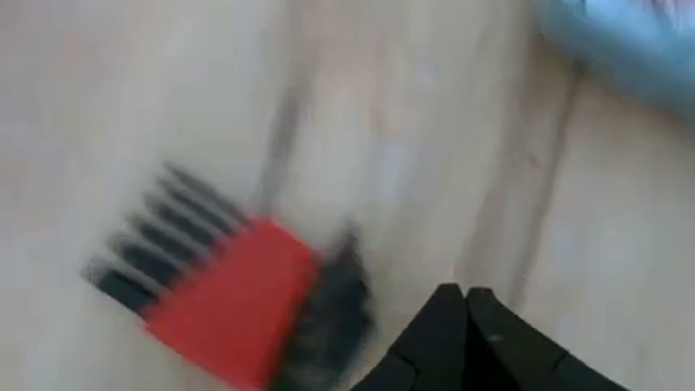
the small red-and-black bit holder at <250, 305> span - 0.06 m
the small red-and-black bit holder at <250, 305> range from camera - 0.11 m
the small red-and-black bit holder at <250, 305> width - 0.03 m
